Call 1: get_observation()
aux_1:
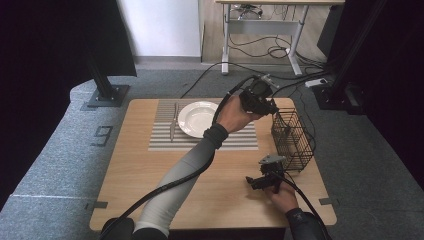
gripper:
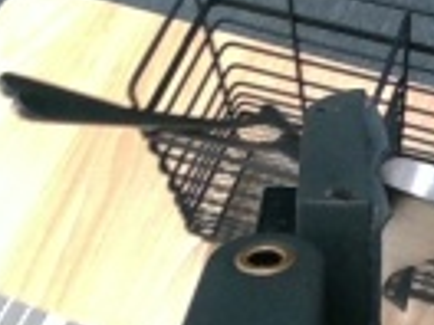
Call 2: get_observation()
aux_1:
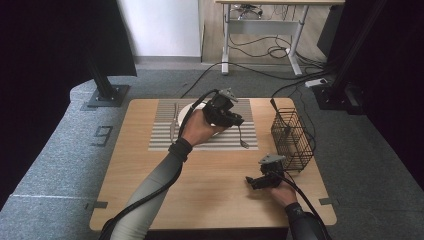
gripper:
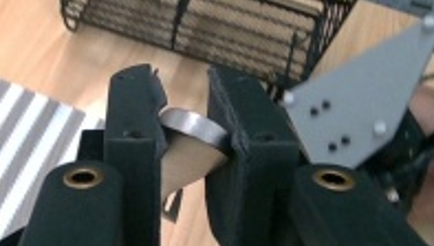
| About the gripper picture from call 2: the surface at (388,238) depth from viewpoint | 6.7 centimeters |
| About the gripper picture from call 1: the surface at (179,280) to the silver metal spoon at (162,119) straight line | 13.2 centimeters |
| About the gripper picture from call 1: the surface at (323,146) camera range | 9.5 centimeters |
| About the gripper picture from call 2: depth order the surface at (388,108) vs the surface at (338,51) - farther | The surface at (338,51) |
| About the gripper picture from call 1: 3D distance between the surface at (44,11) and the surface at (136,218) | 18.8 centimeters |
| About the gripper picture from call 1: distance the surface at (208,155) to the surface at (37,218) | 10.7 centimeters |
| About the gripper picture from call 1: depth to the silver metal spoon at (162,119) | 30.7 centimeters |
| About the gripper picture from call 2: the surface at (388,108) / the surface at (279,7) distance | 21.1 centimeters |
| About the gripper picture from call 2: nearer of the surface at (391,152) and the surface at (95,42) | The surface at (391,152) |
